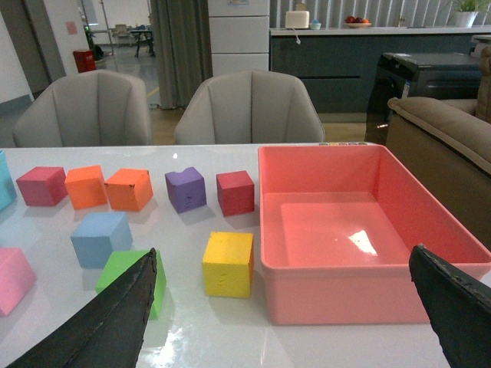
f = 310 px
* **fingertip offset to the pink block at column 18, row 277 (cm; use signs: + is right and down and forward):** -31.3, 23.6, 21.2
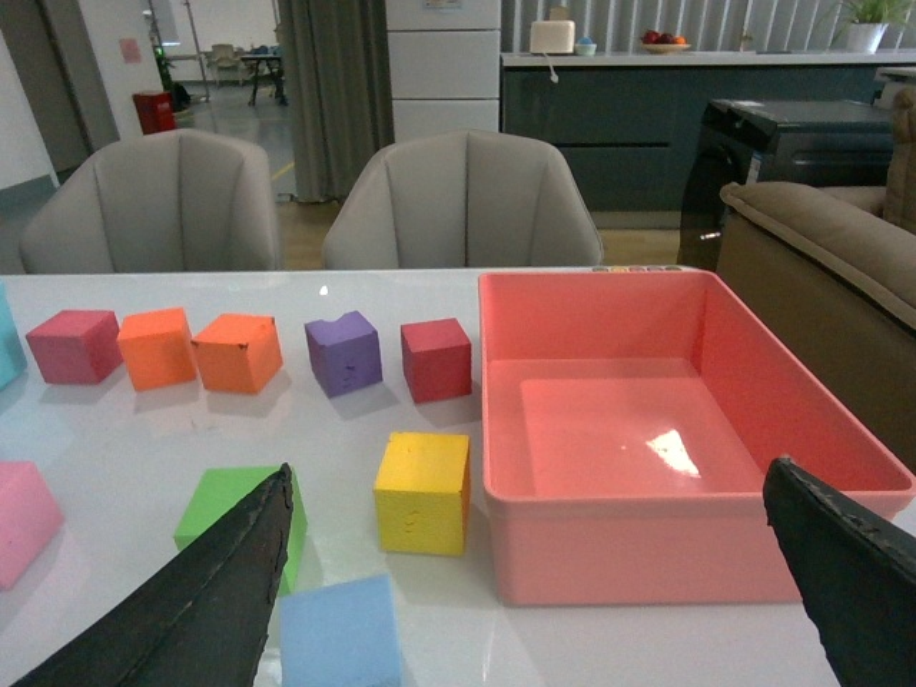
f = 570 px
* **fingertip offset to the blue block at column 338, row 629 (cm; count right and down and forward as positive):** -7.0, 19.8, 10.3
